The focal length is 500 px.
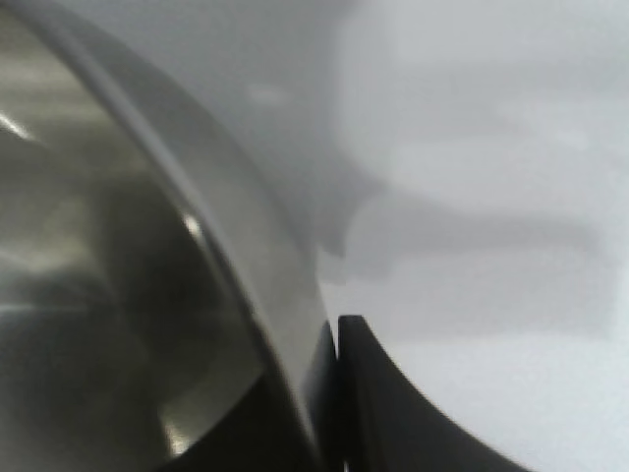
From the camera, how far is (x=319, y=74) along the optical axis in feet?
0.55

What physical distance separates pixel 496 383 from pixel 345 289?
0.189 feet

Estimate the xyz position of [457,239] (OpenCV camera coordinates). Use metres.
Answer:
(0.045, 0.005, 0.162)

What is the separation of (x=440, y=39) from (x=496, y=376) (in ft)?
0.35

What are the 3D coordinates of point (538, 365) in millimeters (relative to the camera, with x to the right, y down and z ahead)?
(69, 44, 160)

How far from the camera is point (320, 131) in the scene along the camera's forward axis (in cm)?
17.2

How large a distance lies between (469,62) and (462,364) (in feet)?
0.32

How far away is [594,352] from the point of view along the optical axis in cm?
15.4

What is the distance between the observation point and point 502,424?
0.548ft

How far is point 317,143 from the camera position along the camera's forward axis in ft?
0.57

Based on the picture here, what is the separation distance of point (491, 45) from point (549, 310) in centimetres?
8.2

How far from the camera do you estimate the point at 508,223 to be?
0.510 ft

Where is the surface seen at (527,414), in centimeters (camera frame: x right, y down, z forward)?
(6.7, 6.1, 16.3)

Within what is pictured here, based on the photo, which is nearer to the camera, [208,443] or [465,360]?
[208,443]

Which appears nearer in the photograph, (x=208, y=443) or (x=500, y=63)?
(x=208, y=443)

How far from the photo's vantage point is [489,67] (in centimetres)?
15.2

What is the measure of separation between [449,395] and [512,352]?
0.087 ft

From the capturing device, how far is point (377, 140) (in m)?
0.17

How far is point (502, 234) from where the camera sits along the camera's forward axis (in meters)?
0.16

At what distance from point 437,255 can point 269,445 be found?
10.8 cm
